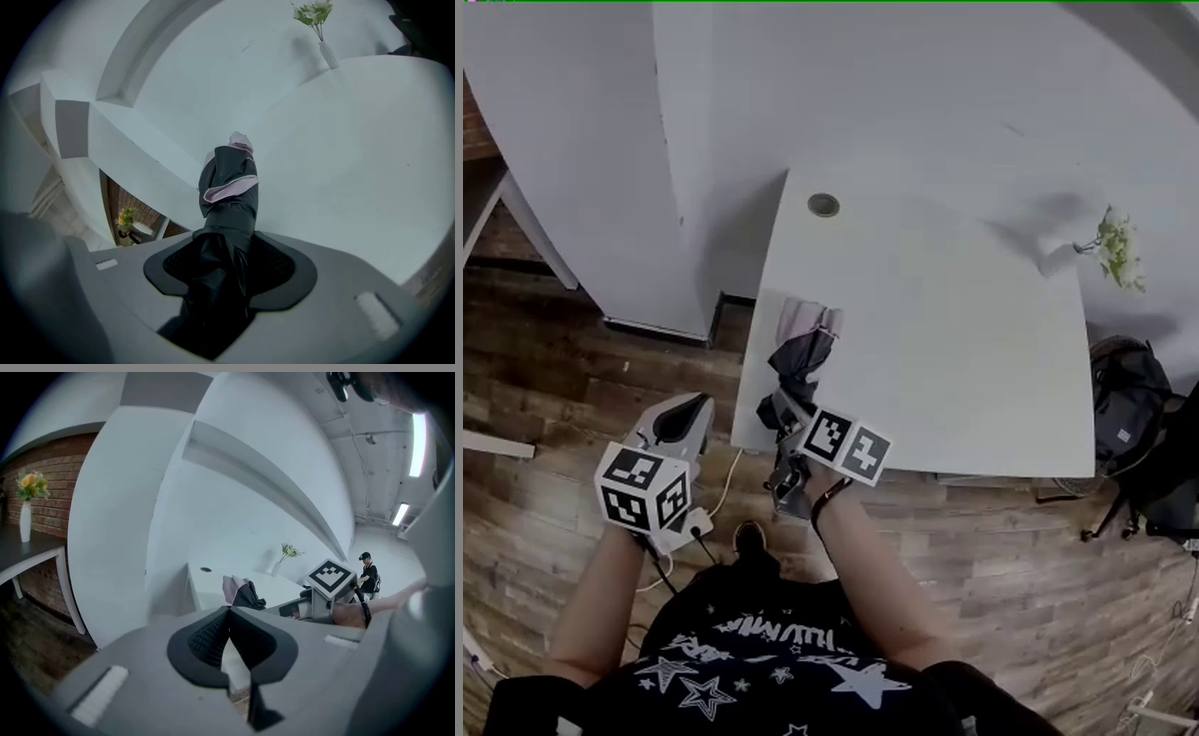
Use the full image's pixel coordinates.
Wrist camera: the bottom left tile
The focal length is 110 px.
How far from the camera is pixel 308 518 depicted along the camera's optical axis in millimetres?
1024

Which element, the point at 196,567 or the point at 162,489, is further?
the point at 196,567

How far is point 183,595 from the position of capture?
2.156 ft

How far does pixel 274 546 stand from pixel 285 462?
65.2cm

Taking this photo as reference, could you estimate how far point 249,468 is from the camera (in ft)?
2.025

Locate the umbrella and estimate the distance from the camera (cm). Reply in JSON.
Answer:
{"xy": [246, 593], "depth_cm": 23.9}

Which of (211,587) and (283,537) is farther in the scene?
(283,537)

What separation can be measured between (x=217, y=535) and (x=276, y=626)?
24.39 inches

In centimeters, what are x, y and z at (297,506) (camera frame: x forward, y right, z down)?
(89.7, 69.0, -46.7)

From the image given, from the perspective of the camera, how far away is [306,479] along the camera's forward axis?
66.5cm

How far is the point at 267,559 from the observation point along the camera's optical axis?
0.885 meters

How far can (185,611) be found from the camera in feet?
2.165

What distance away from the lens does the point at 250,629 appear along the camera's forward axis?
71 mm

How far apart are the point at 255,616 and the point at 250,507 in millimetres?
732

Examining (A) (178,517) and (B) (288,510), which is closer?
(A) (178,517)

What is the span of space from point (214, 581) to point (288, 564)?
895 mm

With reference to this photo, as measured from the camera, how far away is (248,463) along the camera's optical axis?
0.588 metres

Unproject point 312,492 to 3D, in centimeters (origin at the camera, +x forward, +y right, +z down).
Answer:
(72.8, 75.5, -54.8)
